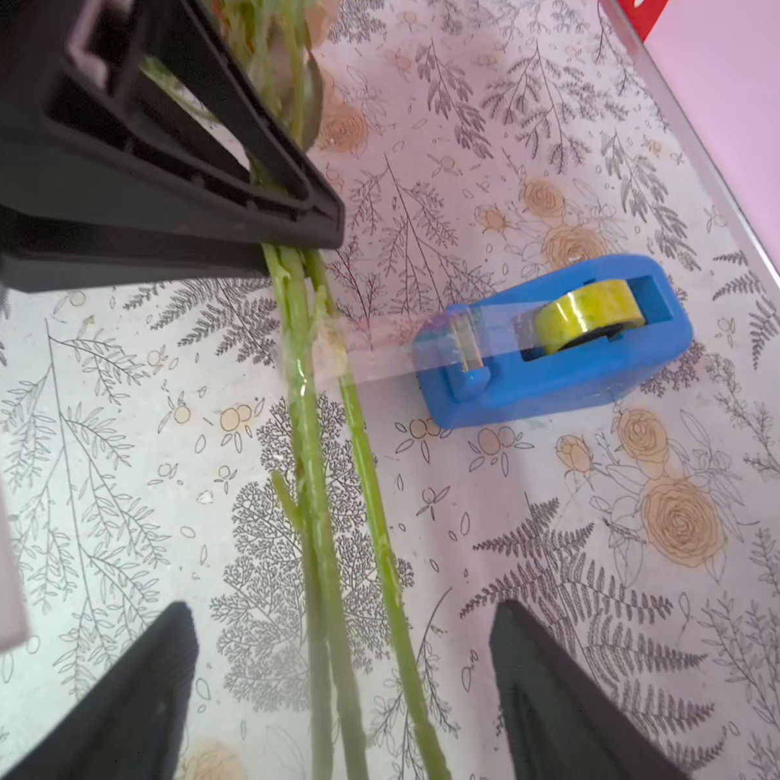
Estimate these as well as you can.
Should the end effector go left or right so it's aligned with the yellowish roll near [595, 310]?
right
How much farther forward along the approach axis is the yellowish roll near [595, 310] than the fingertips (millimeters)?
119
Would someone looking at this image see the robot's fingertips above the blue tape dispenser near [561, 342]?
no
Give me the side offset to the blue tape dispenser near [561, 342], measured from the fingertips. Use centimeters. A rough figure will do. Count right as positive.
10
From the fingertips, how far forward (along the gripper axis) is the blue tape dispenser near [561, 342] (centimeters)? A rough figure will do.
12
